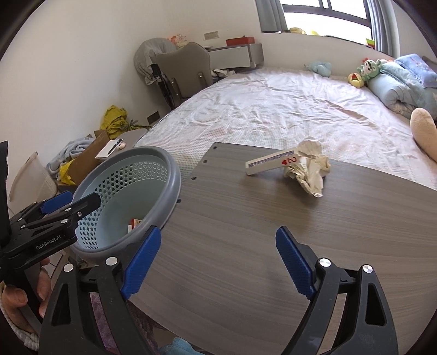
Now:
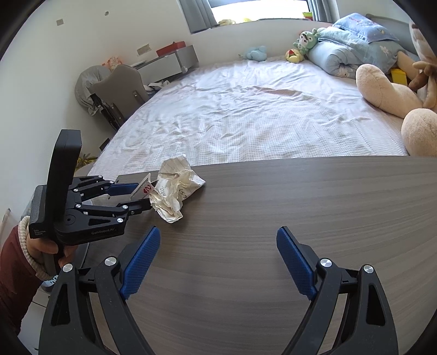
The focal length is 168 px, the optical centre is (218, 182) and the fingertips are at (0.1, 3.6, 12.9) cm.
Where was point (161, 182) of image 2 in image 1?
[301, 158]
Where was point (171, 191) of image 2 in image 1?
[314, 169]
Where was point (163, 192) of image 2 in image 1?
[305, 168]
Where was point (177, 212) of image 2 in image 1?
[320, 189]
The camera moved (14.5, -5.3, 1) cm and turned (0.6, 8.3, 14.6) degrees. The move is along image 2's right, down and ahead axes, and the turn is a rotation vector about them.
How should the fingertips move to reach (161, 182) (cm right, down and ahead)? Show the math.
Match in image 1: (301, 158)
Lens distortion: too large to triangulate
Depth by eye: about 20.7 cm
Right of the camera: about -7.3 cm
Down from the camera: about -0.1 cm
From the fingertips = (right, down, depth) - fingertips = (-7.3, -0.1, 20.7) - (0.1, 3.6, 12.9) = (-7.4, -3.7, 7.8) cm
Between the fingers? no
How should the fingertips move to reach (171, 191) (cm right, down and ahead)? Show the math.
Match in image 1: (314, 169)
Lens distortion: too large to triangulate
Depth by eye: about 19.4 cm
Right of the camera: about -5.6 cm
Down from the camera: about 1.0 cm
From the fingertips = (right, down, depth) - fingertips = (-5.6, 1.0, 19.4) - (0.1, 3.6, 12.9) = (-5.7, -2.6, 6.5) cm
Between the fingers? no
